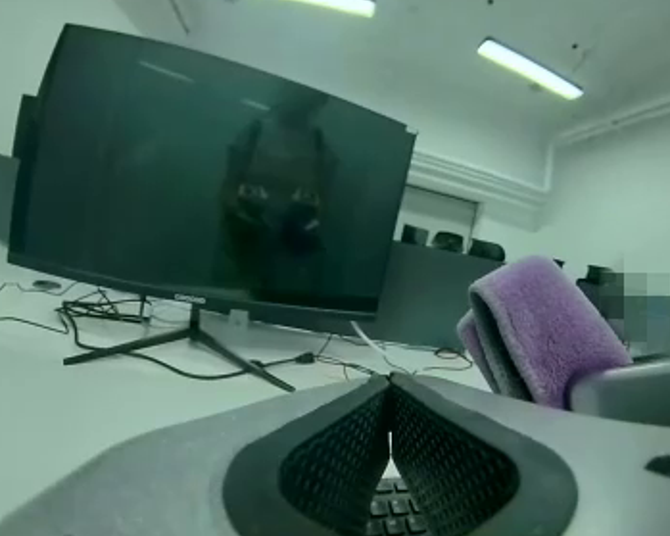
[request] distance from camera to the cloth at (544,327), in m? Answer in a sentence.
[reply] The depth of the cloth at (544,327) is 0.10 m.
[request] How far away from the viewer does the surface at (319,39) sit, in m? Answer in a sentence.
[reply] Measured from the camera, the surface at (319,39) is 2.98 m away.
[request] depth from camera for the surface at (521,89)
In m, please. Answer in a sentence.
[reply] Relative to the camera, the surface at (521,89) sits at a depth of 2.73 m.
[request] Let me know the depth of the surface at (390,56). In m, please. Answer in a sentence.
[reply] The surface at (390,56) has a depth from the camera of 2.96 m.
